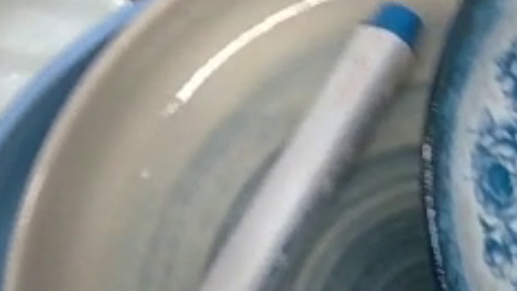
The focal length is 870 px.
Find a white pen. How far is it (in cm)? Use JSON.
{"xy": [276, 241], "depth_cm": 18.4}
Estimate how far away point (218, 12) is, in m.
0.173
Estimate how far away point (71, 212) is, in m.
0.176
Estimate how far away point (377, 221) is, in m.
0.185
